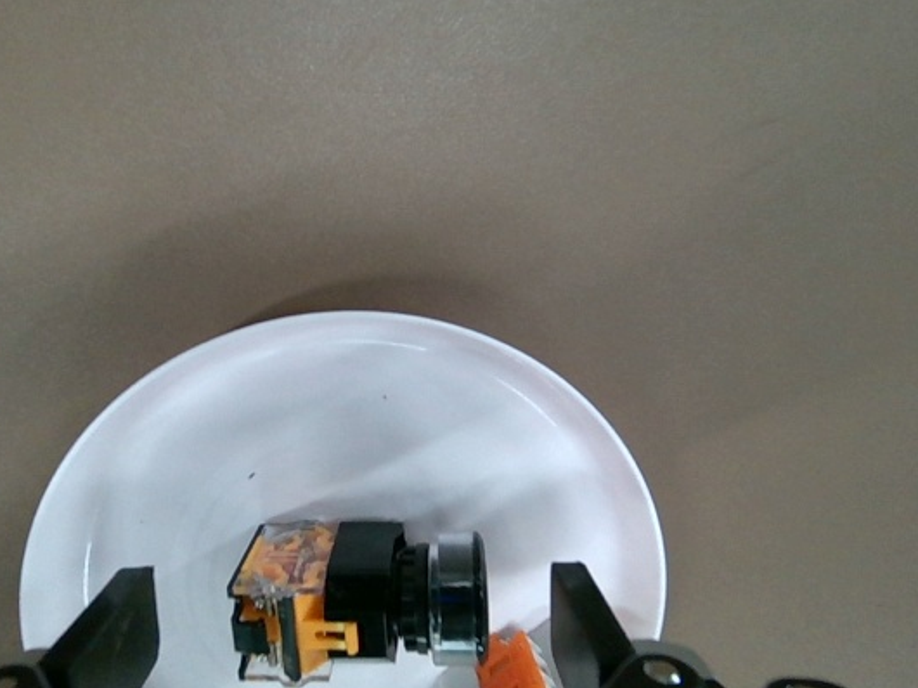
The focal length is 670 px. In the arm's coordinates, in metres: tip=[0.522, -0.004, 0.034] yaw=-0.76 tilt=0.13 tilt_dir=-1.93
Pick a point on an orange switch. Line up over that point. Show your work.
Orange switch: pixel (359, 600)
Going straight down, the gripper lands at: (353, 498)
Gap right in the picture ~ 0.001 m
Gap up in the picture ~ -0.011 m
Picture right, in the arm's axes = (cos(yaw), sin(yaw)) = (cos(-0.76), sin(-0.76)) = (0.725, -0.689)
Picture up, in the arm's axes = (-sin(yaw), cos(yaw)) = (0.689, 0.725)
Move = gap right * picture right + gap up * picture up = 0.001 * (0.725, -0.689) + (-0.011) * (0.689, 0.725) = (-0.007, -0.009) m
Goal = tip + move = (0.522, -0.004) + (-0.007, -0.009) = (0.515, -0.013) m
Length of the move = sqrt((-0.007)**2 + (-0.009)**2) = 0.011 m
Already lined up (within 0.02 m)? 0.011 < 0.02, so yes
